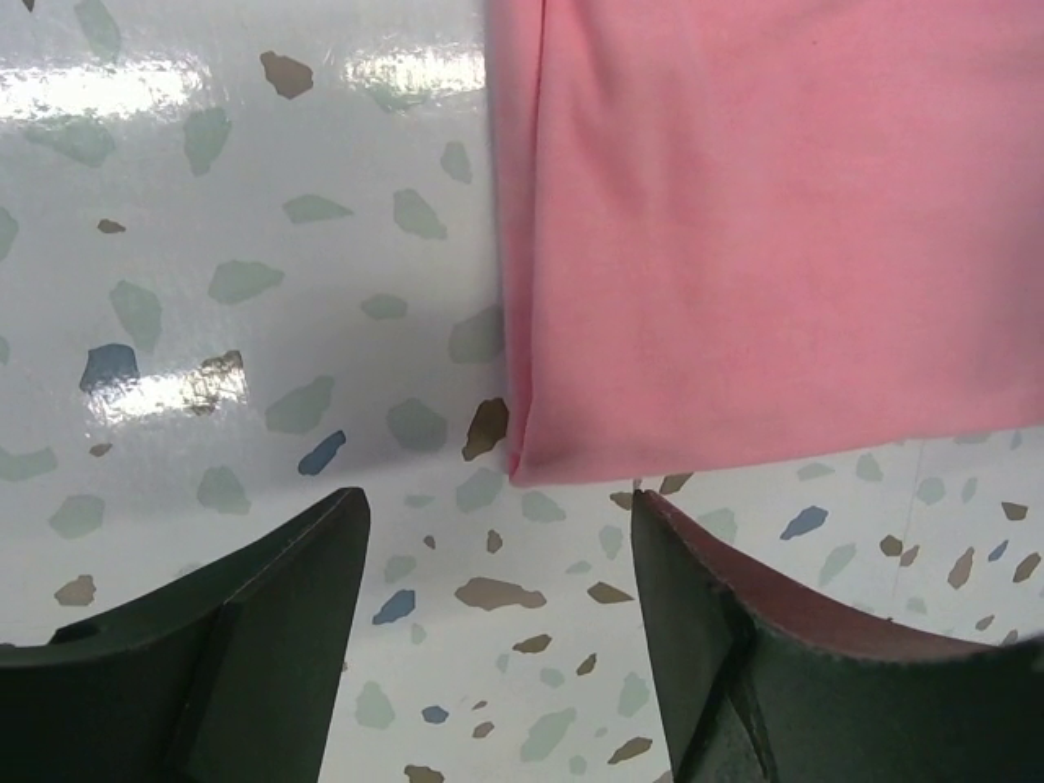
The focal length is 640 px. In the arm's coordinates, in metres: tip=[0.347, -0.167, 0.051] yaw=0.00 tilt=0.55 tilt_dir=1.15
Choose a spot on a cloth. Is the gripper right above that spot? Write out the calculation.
Cloth: pixel (770, 207)
Going straight down, the gripper lands at: (469, 436)
Error right in the picture ~ 0.079 m
Error up in the picture ~ 0.064 m
Picture right, in the arm's axes = (cos(yaw), sin(yaw)) = (cos(0.00), sin(0.00)) = (1.000, 0.000)
Picture up, in the arm's axes = (-sin(yaw), cos(yaw)) = (0.000, 1.000)
Move = error right * picture right + error up * picture up = 0.079 * (1.000, 0.000) + 0.064 * (0.000, 1.000) = (0.079, 0.064) m
New position = tip + move = (0.347, -0.167) + (0.079, 0.064) = (0.426, -0.103) m
Length of the move = sqrt(0.079**2 + 0.064**2) = 0.102 m
Lined up (within 0.02 m)? 0.102 >= 0.02, so no
